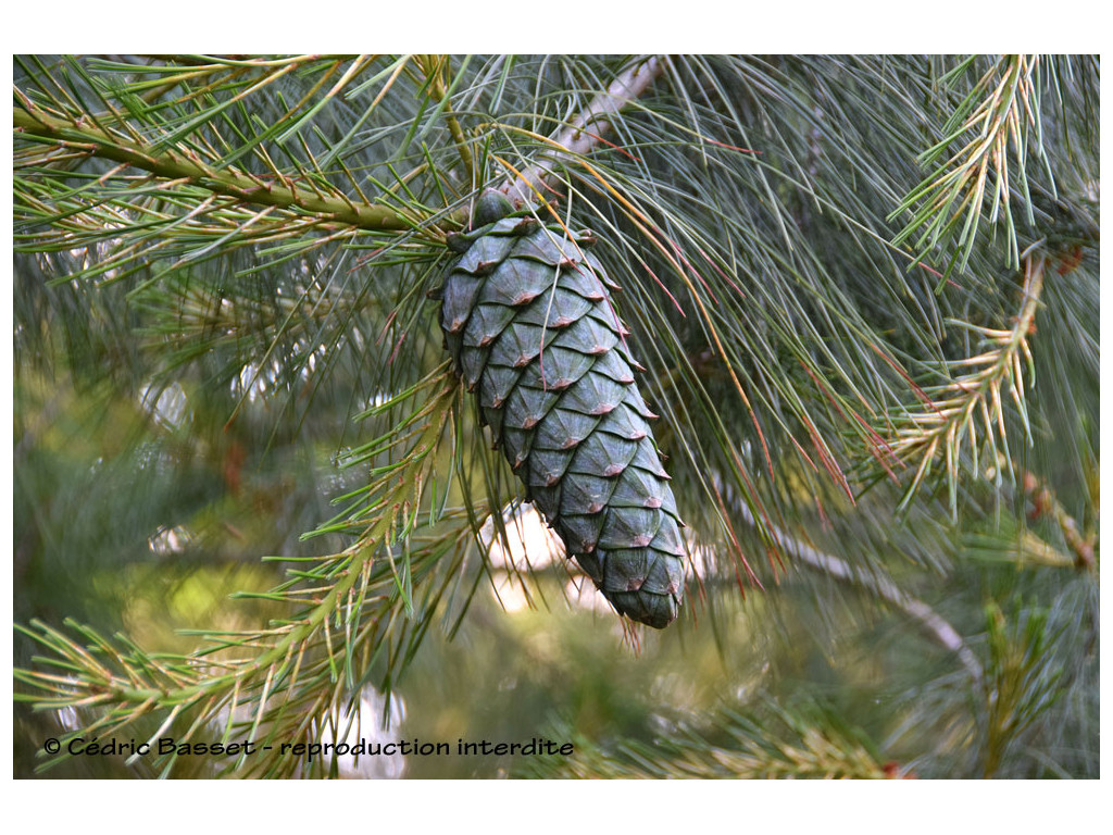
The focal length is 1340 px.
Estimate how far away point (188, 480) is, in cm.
68.5
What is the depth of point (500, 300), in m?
0.381
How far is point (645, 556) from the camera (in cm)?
37.6
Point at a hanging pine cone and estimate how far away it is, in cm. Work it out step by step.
Location: (564, 401)
Endpoints: (480, 197), (661, 624)
Span in the image = sqrt((661 - 480)^2 + (624 - 197)^2) = 464 px
Physical span ≈ 13.2 cm
Depth = focal length * physical span / span in the image = 1340 * 13.2 / 464 = 38.1 cm
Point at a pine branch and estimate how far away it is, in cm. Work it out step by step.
Location: (202, 172)
Endpoints: (12, 119), (410, 228)
Span in the image = sqrt((410 - 12)^2 + (228 - 119)^2) = 413 px
Physical span ≈ 11.6 cm
Depth = focal length * physical span / span in the image = 1340 * 11.6 / 413 = 37.6 cm
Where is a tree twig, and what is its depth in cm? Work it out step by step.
Location: (875, 589)
Endpoints: (737, 509), (982, 674)
Span in the image = sqrt((982 - 737)^2 + (674 - 509)^2) = 295 px
Physical span ≈ 14.3 cm
Depth = focal length * physical span / span in the image = 1340 * 14.3 / 295 = 65.0 cm
